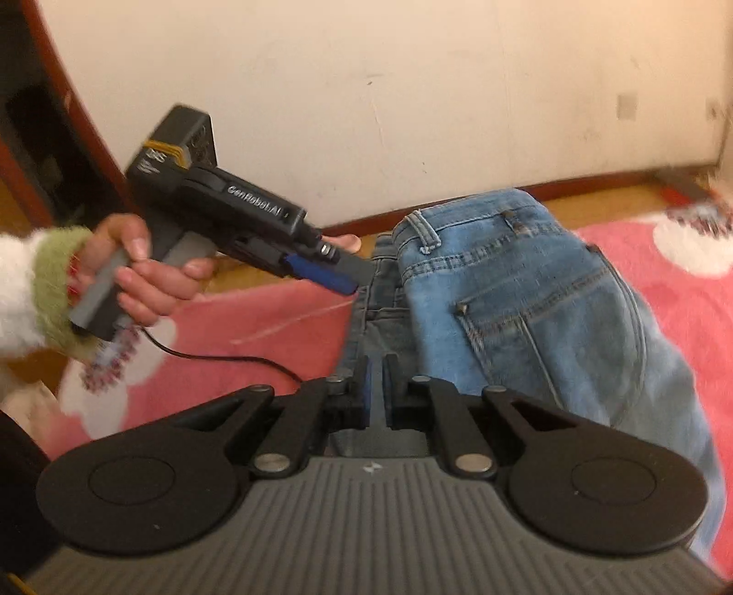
Question: Looking at this photo, is the spot at column 491, row 78 or the spot at column 108, row 238 farther from where the picture was taken?
Answer: spot at column 491, row 78

Question: Estimate the camera's range to the spot at column 267, row 229. Answer in cm. No need to be exact. Digits only.
Answer: 19

Question: Along the optical axis, what's the offset from the spot at column 435, row 519 to the spot at column 362, row 401? Answer in cm. No need to be exact. Digits only.
Answer: 5

